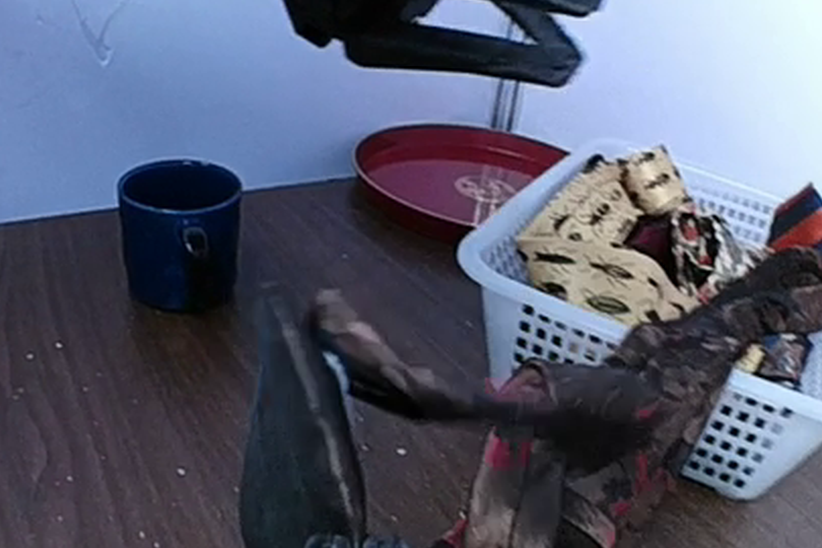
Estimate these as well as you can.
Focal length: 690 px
The small dark blue mug is roughly 8.2 centimeters across.
distance from the white lattice basket at (x=766, y=427) to the small dark blue mug at (x=173, y=268) is roughly 38.0 centimeters
Between the white lattice basket and the small dark blue mug, the one that comes first in depth is the white lattice basket.
